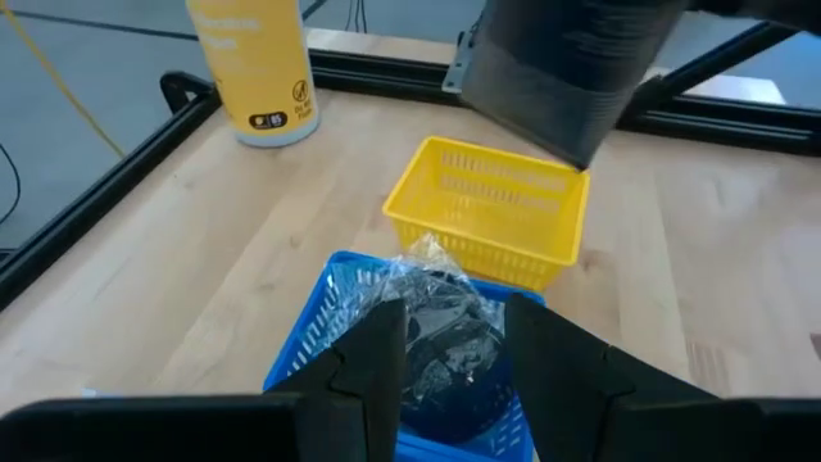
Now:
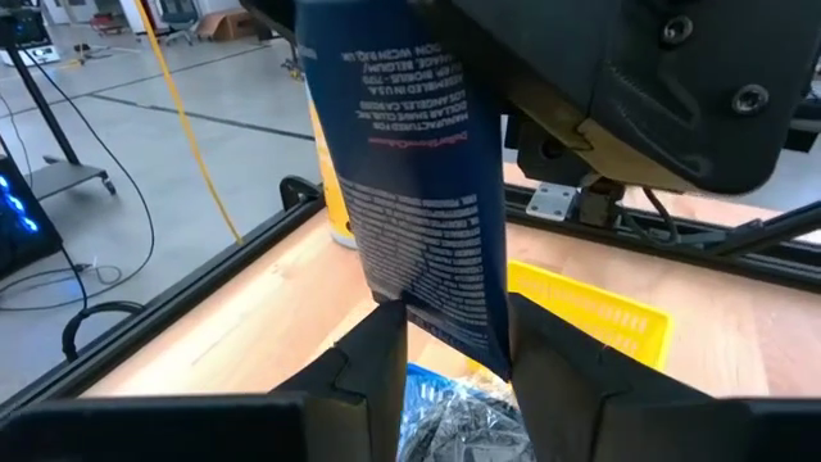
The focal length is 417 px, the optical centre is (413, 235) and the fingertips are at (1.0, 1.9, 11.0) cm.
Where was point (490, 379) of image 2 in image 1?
[426, 250]
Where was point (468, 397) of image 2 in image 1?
[406, 272]
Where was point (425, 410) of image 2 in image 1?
[363, 292]
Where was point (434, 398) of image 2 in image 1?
[371, 280]
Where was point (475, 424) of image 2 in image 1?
[416, 294]
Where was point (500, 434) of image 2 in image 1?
[441, 299]
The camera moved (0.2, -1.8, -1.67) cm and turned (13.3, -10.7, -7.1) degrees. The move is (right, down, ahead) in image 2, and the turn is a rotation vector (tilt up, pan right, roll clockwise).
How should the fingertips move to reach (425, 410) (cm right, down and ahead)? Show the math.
Same point in image 1: (363, 292)
Lens distortion: small
Without the rotation = (363, 292) rotated by (-13.3, 10.7, 7.1) degrees = (427, 393)
Shift in y = 393 − 410 = -17 px
Pixels from centre = 393 − 235 = 158 px
Depth = (focal length × move down − pixels from centre × move ahead) / shift = (417 × (-1.8) − 158 × (-1.67)) / (-17) = (-750.6 − (-263.86)) / (-17) = -486.74 / (-17) = 28.6 cm
Right of the camera = (x − centre x) × depth / focal length = (425 − 413) × 28.6 / 417 = 0.8 cm
Down from the camera = (y − centre y) × depth / focal length = (410 − 235) × 28.6 / 417 = 12.0 cm
Offset = (right, down, depth) − fingertips = (0.8, 12.0, 28.6) − (1.0, 1.9, 11.0) = (-0.2, 10.1, 17.6) cm
Between the fingers? no
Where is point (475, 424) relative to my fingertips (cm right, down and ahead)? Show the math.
Same point in image 1: (416, 294)
Lens distortion: small
Without the rotation = (416, 294) rotated by (-13.3, 10.7, 7.1) degrees = (483, 405)
Shift in y = 405 − 424 = -19 px
Pixels from centre = 405 − 235 = 170 px
Depth = (focal length × move down − pixels from centre × move ahead) / shift = (417 × (-1.8) − 170 × (-1.67)) / (-19) = (-750.6 − (-283.9)) / (-19) = -466.7 / (-19) = 24.6 cm
Right of the camera = (x − centre x) × depth / focal length = (475 − 413) × 24.6 / 417 = 3.7 cm
Down from the camera = (y − centre y) × depth / focal length = (424 − 235) × 24.6 / 417 = 11.1 cm
Offset = (right, down, depth) − fingertips = (3.7, 11.1, 24.6) − (1.0, 1.9, 11.0) = (2.7, 9.2, 13.6) cm
Between the fingers? no
